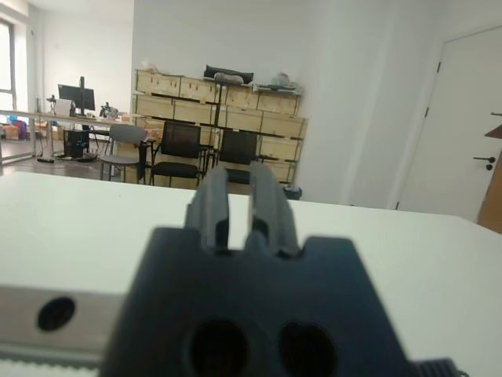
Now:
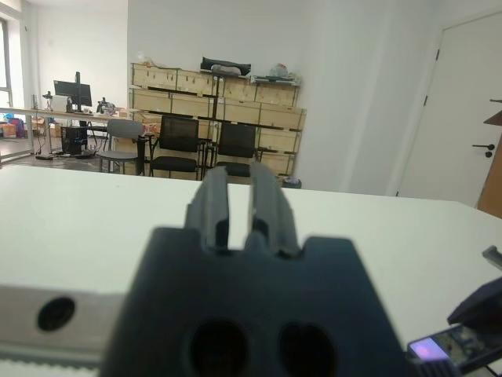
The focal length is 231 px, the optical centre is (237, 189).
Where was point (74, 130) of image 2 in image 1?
[76, 134]
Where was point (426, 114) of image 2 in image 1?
[426, 125]
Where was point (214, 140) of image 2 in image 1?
[215, 146]
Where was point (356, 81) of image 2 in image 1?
[357, 91]
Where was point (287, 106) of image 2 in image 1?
[289, 114]
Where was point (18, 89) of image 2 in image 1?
[22, 92]
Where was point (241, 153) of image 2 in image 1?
[242, 160]
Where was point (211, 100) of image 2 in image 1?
[213, 107]
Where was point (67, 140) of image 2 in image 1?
[69, 144]
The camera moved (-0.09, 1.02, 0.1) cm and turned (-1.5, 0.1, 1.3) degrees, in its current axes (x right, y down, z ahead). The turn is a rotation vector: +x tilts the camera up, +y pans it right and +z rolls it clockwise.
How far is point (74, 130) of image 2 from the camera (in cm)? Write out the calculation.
Same point in image 1: (76, 134)
Lens distortion: small
With the camera's turn undone = (76, 134) rotated by (1.5, -0.1, -1.3) degrees = (73, 131)
Disparity in x = 73 - 74 = -1 px, too small to triangulate
Depth by eye: about 382.4 cm
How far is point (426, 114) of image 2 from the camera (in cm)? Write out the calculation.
Same point in image 1: (426, 125)
Lens distortion: small
With the camera's turn undone = (426, 125) rotated by (1.5, -0.1, -1.3) degrees = (425, 114)
Disparity in x = 425 - 426 = -1 px, too small to triangulate
Depth by eye: about 247.5 cm
